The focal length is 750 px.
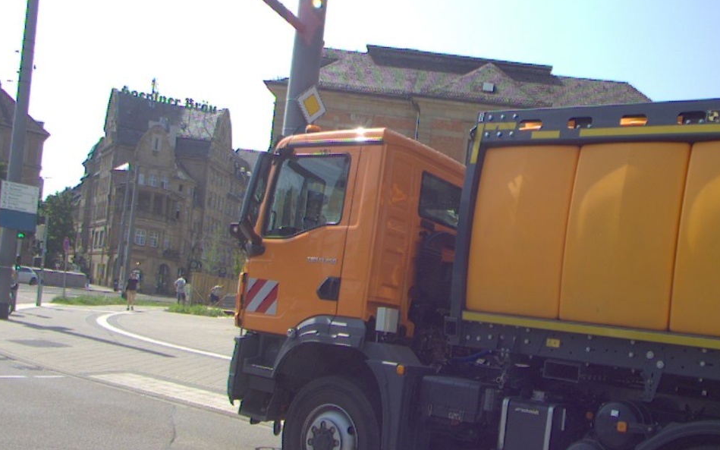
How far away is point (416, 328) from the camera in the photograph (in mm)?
6188

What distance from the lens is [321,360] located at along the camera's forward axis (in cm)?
657

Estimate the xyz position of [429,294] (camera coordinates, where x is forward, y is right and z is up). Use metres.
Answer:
(6.19, 0.59, -0.55)

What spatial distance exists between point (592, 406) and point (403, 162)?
2459mm

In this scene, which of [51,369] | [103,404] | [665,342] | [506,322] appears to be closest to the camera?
[665,342]

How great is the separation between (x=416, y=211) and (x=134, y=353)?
12.1m

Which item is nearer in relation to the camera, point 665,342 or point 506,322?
point 665,342

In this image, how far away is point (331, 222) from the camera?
20.7 ft

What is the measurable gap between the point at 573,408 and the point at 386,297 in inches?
70.2

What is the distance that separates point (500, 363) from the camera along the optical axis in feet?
23.2

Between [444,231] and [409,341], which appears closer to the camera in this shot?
[409,341]

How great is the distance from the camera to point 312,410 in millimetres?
6106

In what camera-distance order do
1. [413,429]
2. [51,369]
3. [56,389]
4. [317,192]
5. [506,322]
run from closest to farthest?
1. [506,322]
2. [413,429]
3. [317,192]
4. [56,389]
5. [51,369]

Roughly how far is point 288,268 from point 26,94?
755 inches

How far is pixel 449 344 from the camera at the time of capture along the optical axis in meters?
6.60

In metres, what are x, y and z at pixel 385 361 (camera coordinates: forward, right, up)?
(5.62, 0.20, -0.99)

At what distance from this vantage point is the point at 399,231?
615 centimetres

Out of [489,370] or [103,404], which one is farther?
[103,404]

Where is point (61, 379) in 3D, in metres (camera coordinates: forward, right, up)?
(12.45, -4.76, -2.40)

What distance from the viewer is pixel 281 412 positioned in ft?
24.3

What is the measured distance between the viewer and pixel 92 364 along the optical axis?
47.3ft

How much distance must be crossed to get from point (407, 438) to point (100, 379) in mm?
8661

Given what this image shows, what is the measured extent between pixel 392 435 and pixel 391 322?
87cm
